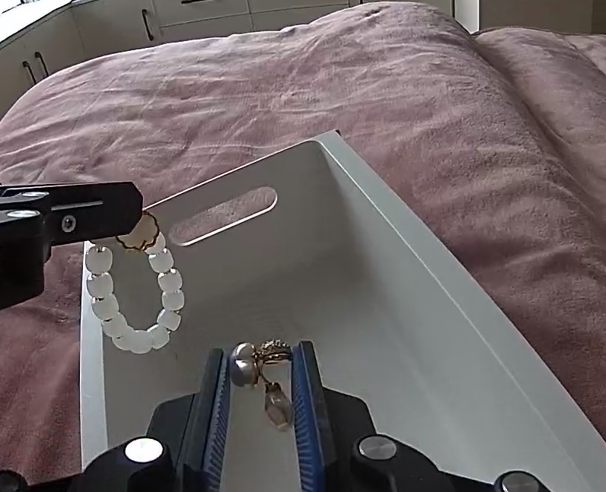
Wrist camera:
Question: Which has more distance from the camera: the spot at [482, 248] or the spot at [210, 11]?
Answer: the spot at [210, 11]

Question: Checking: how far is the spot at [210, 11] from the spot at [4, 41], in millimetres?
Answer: 744 mm

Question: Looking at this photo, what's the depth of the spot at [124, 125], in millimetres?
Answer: 581 mm

